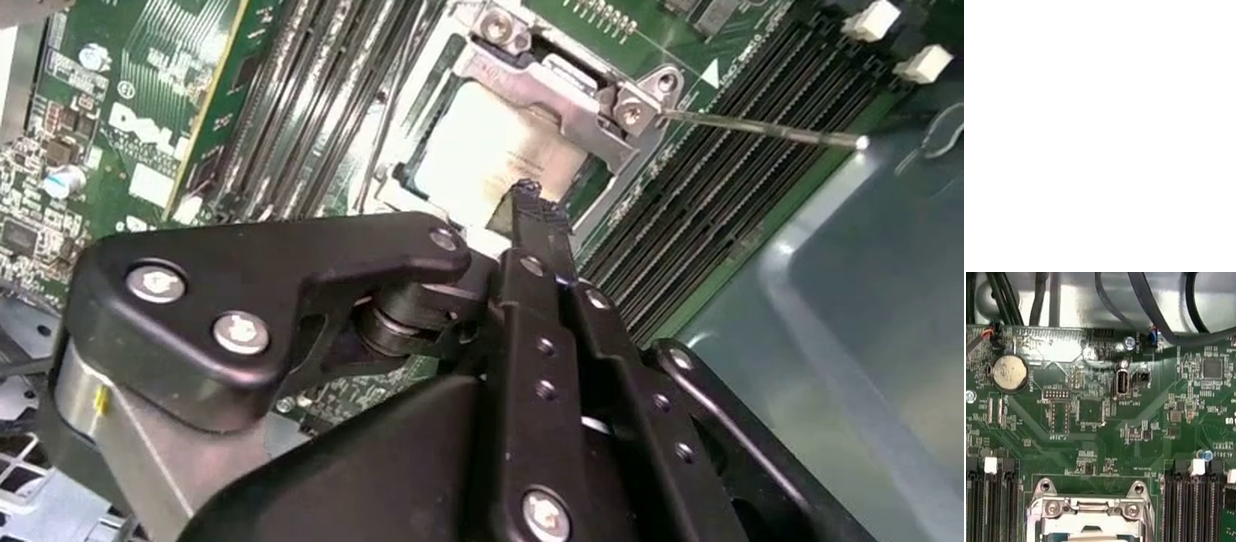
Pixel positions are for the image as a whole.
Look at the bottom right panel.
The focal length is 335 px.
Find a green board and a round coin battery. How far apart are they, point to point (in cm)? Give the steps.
Green board: pixel (1154, 430), depth ≈ 20.2 cm
Round coin battery: pixel (1009, 372), depth ≈ 19.4 cm
Gap across the image ≈ 9.3 cm
Depth gap = 20.2 - 19.4 = 0.8 cm
Total distance = √(gap across the image² + depth gap²) = √(9.3² + 0.8²) = 9.3 cm
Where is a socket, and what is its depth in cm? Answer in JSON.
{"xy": [1046, 512], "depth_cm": 19.3}
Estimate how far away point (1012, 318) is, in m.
0.211
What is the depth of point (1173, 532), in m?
0.198
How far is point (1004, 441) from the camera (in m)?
0.199
